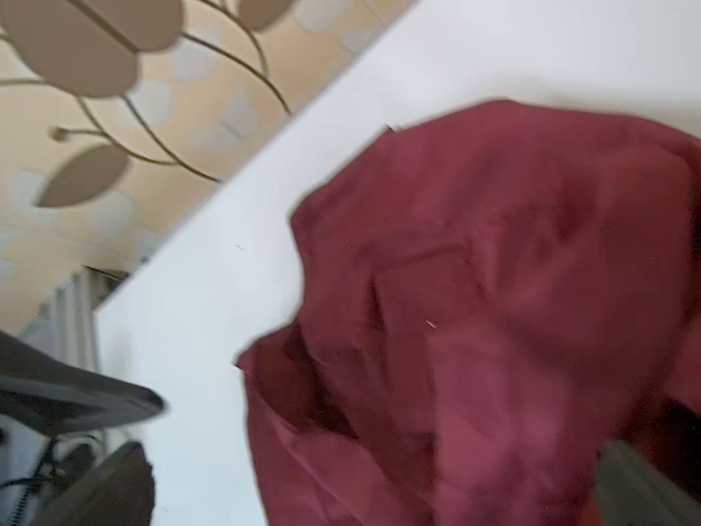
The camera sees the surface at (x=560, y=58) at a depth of 33.4 cm.
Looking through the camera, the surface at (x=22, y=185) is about 49.3 cm away.
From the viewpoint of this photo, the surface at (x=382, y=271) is 33.7 cm away.
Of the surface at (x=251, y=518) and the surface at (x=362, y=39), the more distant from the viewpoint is the surface at (x=362, y=39).
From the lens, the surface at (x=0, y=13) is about 37.5 cm away.
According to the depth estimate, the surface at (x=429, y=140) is 34.7 cm from the camera.
